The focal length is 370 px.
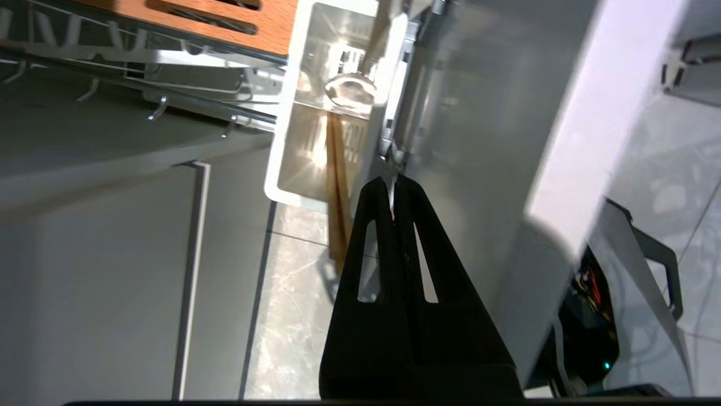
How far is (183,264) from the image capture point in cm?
48.4

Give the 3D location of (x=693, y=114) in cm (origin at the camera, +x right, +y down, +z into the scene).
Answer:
(84.8, -23.4, 91.1)

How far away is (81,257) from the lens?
0.31 meters

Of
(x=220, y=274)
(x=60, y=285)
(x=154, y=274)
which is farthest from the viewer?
(x=220, y=274)

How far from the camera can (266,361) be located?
111.5 cm

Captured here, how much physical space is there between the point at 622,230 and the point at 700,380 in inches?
33.09

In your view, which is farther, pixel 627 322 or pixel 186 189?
pixel 627 322

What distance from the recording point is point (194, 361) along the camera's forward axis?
601 millimetres

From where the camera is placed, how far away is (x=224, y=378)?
32.71 inches

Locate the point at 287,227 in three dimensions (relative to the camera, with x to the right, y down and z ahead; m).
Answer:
(-0.183, 0.052, 0.984)

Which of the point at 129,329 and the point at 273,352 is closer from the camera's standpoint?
the point at 129,329

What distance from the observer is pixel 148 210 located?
396mm

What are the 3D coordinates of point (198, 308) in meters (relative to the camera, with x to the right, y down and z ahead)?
(-0.239, 0.153, 0.561)

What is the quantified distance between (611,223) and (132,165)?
2.566ft

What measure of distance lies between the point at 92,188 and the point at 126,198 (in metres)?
0.04

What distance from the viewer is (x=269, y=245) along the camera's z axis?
39.51 inches

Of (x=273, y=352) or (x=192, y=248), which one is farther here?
(x=273, y=352)

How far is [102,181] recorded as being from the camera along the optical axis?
331 mm

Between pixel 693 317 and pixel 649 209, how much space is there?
376mm

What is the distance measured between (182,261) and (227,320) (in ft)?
0.98

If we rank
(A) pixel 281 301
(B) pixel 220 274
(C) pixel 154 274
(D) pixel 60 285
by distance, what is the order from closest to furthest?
(D) pixel 60 285 < (C) pixel 154 274 < (B) pixel 220 274 < (A) pixel 281 301

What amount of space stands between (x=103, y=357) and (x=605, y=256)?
31.52 inches

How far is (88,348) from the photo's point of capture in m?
0.34
